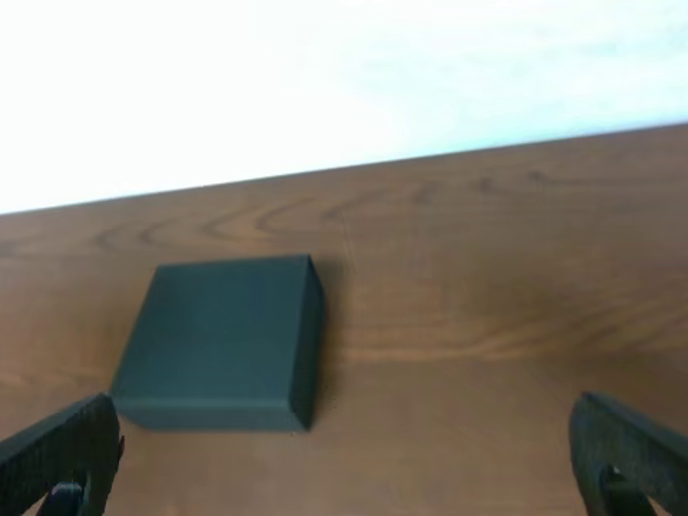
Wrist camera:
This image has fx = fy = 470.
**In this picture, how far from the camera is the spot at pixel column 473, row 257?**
60.1cm.

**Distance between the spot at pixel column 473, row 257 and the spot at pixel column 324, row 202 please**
24.3cm.

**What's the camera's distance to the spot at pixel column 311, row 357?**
52.1cm.

